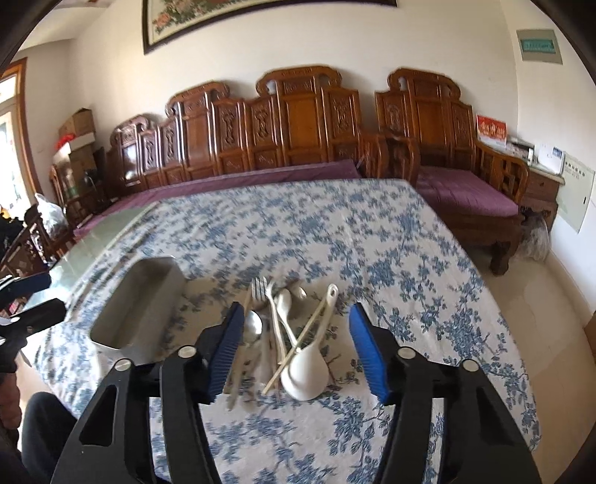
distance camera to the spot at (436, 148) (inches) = 44.4
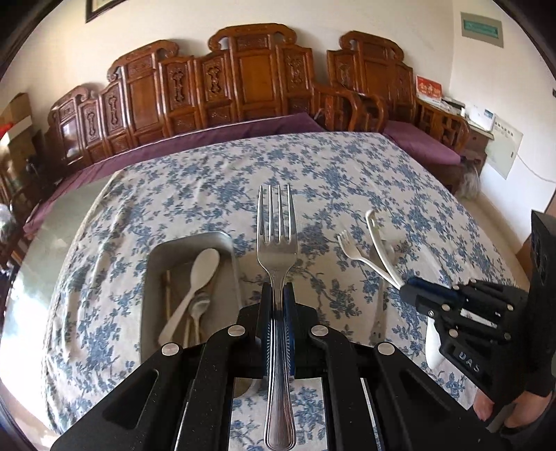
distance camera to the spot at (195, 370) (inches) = 2.6
